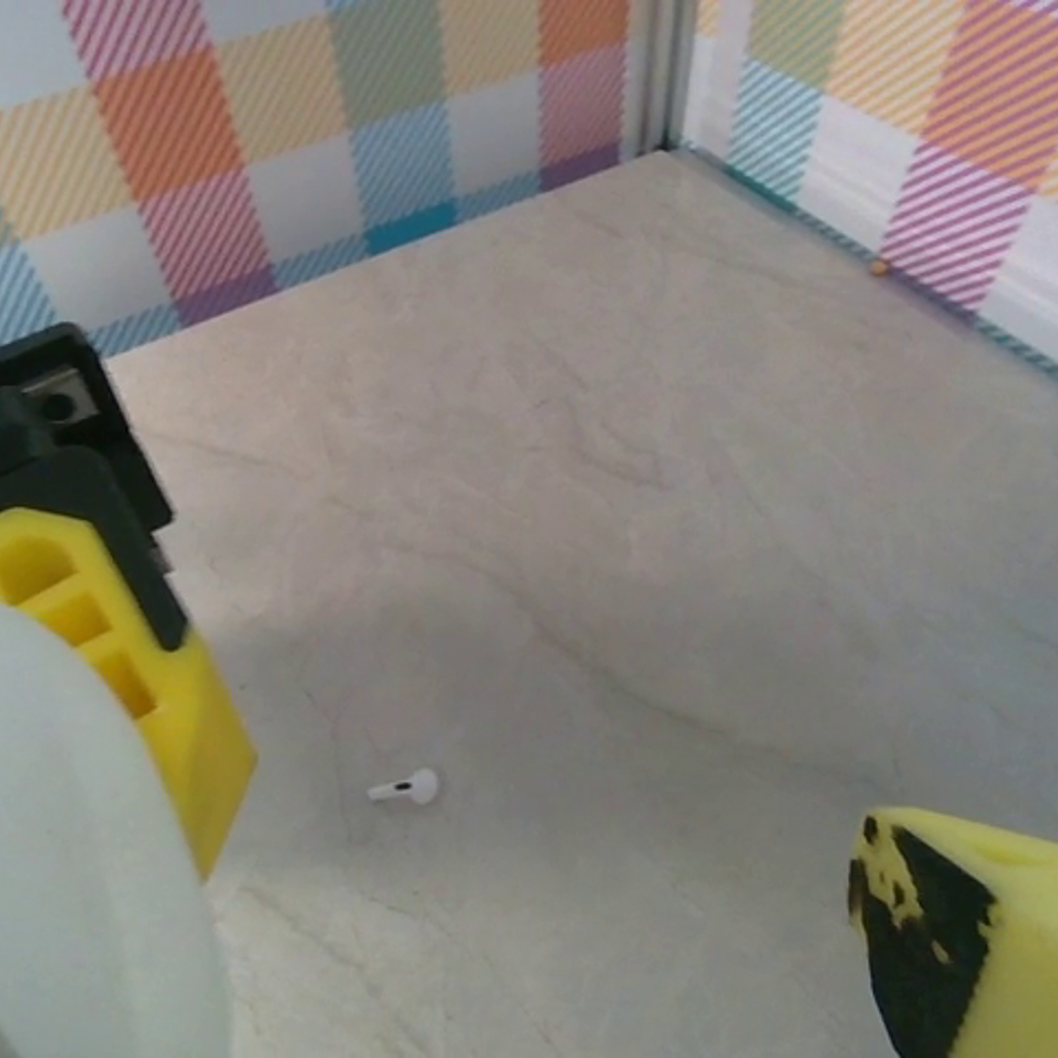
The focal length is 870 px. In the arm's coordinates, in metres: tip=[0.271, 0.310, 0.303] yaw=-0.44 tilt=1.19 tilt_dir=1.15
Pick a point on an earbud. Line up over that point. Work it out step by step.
Earbud: at (408, 785)
Spot straight below the gripper: below the image
Gap right in the image ≈ -0.026 m
Gap up in the image ≈ 0.142 m
Image right, in the arm's axes = (cos(yaw), sin(yaw)) = (cos(-0.44), sin(-0.44)) = (0.905, -0.426)
Image up, in the arm's axes = (-sin(yaw), cos(yaw)) = (0.426, 0.905)
Move = gap right * image right + gap up * image up = -0.026 * (0.905, -0.426) + 0.142 * (0.426, 0.905) = (0.037, 0.140) m
New position = tip + move = (0.271, 0.310) + (0.037, 0.140) = (0.308, 0.450) m
Distance to move = sqrt(0.037^2 + 0.140^2) = 0.145 m
Lined up already (within 0.02 m)? 0.145 >= 0.02, so no
